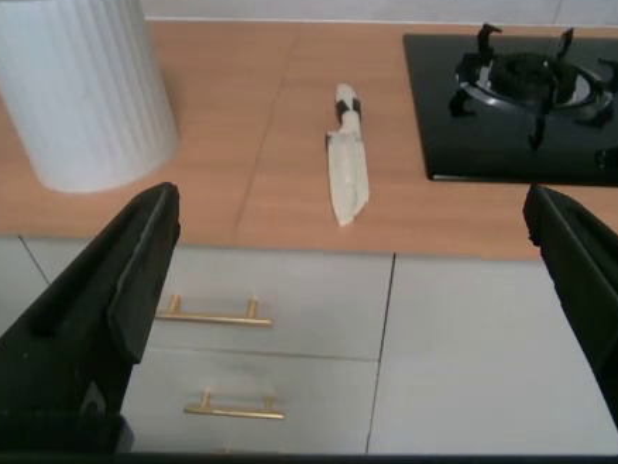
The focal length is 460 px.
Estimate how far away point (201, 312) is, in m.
0.531
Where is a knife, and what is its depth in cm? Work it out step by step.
Location: (349, 186)
Edge pixels: (328, 155), (365, 152)
Size in the image = sqrt((365 - 328)**2 + (155 - 152)**2) = 37 px
Real size ~ 4.0 cm
Distance = focal length * real size / size in the image = 460 * 4.0 / 37 = 49.7 cm
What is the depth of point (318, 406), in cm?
69.0
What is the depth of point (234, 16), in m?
0.874
